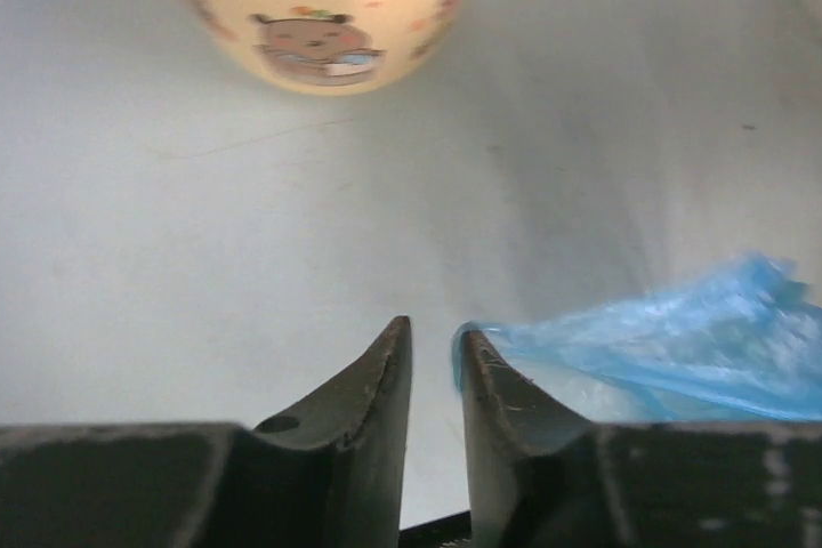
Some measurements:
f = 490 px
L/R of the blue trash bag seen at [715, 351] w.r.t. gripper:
Right
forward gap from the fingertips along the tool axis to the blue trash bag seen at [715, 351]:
0.130 m
